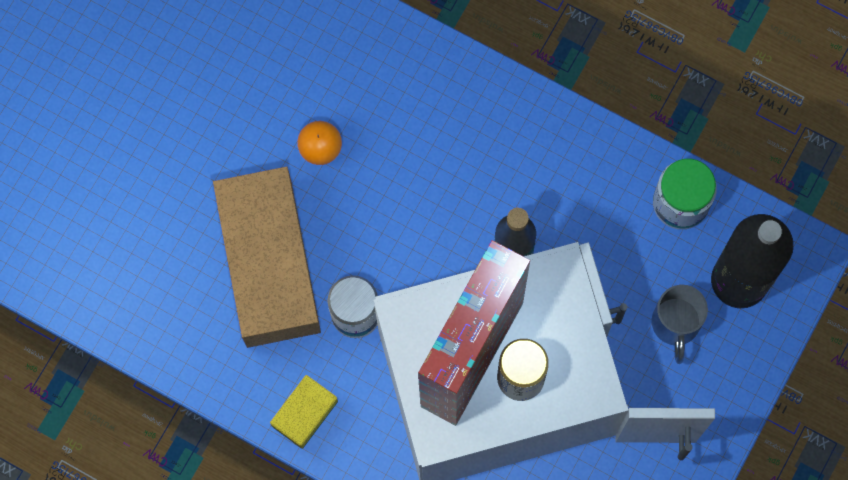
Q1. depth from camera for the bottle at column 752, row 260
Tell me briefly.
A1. It's roughly 2.95 m from the lens.

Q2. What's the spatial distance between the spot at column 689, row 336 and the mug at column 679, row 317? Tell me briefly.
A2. It comes to 0.07 m.

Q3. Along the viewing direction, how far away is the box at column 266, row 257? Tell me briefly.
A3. About 3.13 m from the camera.

